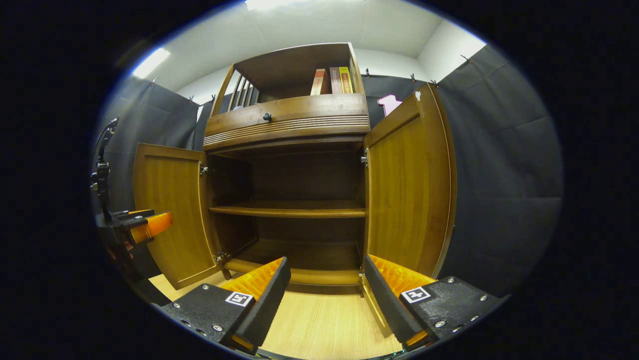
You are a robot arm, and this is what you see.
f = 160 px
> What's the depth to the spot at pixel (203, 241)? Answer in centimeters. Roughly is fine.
around 44 cm
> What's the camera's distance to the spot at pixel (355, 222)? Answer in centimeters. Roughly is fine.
around 81 cm
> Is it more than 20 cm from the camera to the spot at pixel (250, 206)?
yep
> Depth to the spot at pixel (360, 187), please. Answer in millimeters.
around 609 mm
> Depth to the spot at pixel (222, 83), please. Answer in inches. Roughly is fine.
around 20 in
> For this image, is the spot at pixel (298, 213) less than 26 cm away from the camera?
nope
